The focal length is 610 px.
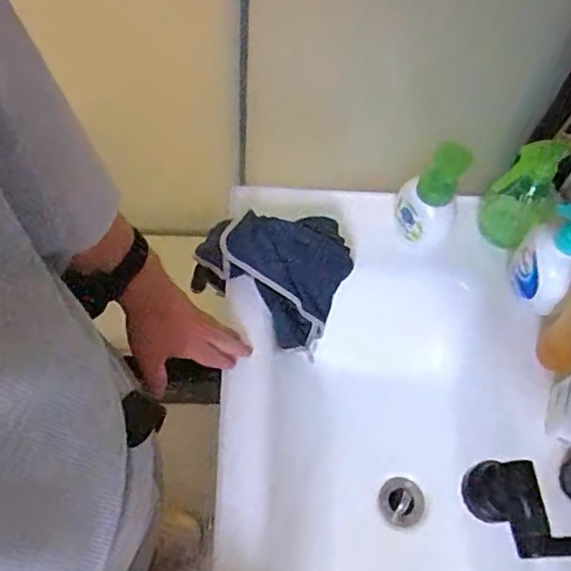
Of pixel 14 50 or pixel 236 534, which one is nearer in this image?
pixel 14 50

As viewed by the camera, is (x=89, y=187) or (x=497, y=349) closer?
(x=89, y=187)

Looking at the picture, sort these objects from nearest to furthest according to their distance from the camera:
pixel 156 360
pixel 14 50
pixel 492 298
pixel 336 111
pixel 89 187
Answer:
pixel 14 50 < pixel 89 187 < pixel 156 360 < pixel 492 298 < pixel 336 111

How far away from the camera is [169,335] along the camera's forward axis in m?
0.664

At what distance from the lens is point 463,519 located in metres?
0.782

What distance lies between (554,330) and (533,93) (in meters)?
0.274

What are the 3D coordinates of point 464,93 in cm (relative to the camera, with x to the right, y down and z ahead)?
(21.5, -23.1, 73.1)

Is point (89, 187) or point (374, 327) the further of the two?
point (374, 327)

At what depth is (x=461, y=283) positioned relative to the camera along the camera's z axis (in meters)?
0.809

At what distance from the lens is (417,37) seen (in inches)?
26.19

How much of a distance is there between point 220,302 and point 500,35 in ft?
1.590

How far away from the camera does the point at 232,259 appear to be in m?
0.764

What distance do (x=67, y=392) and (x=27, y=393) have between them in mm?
39

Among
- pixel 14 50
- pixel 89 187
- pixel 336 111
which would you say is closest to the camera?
pixel 14 50

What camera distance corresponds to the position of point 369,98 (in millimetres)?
822

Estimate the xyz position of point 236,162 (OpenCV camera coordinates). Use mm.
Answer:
(-68, -171, 835)

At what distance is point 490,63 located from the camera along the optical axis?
0.663 m

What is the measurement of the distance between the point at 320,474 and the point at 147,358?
0.337 metres

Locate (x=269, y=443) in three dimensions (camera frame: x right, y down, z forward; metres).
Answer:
(-0.023, 0.228, 0.876)

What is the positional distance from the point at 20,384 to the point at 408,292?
606 millimetres

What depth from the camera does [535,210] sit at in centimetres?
76.8

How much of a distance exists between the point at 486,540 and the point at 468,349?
0.780ft

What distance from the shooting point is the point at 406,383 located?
0.840 meters
